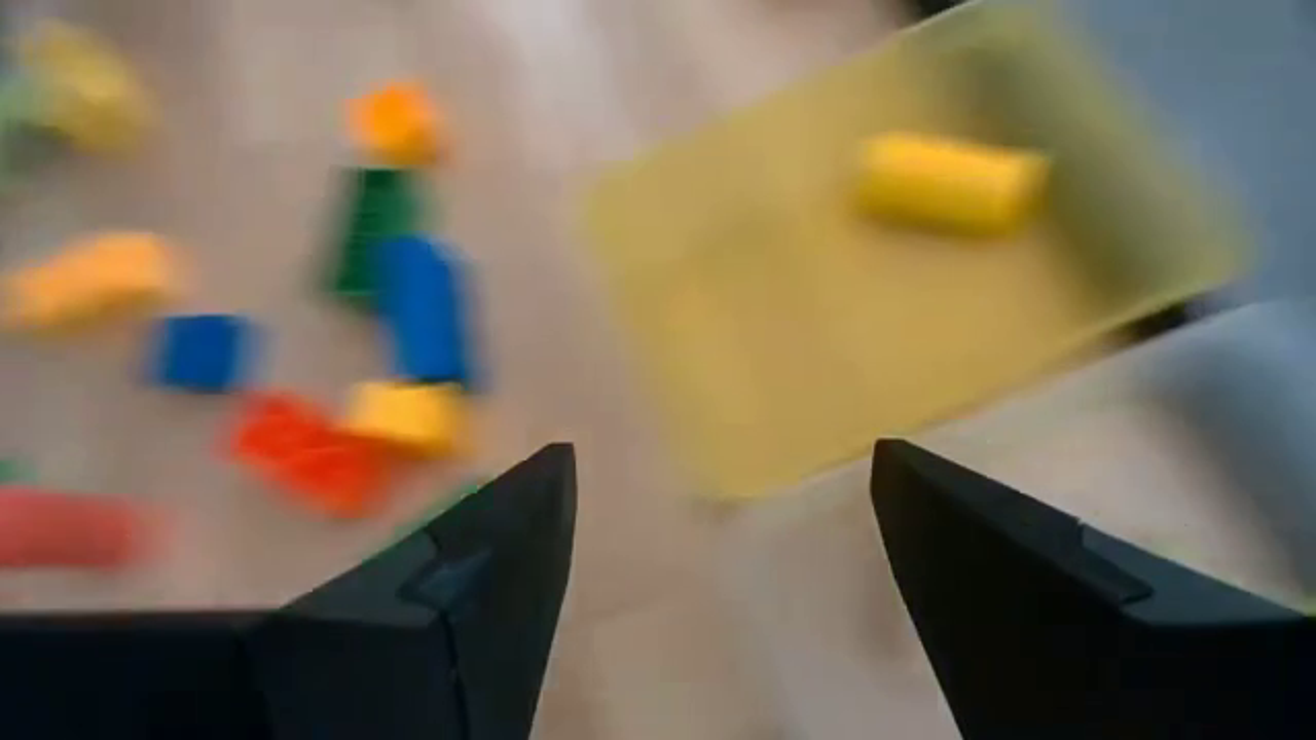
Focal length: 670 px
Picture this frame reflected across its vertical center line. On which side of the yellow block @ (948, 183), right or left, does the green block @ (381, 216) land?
right
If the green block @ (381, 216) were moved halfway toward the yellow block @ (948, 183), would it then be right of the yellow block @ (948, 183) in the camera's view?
no
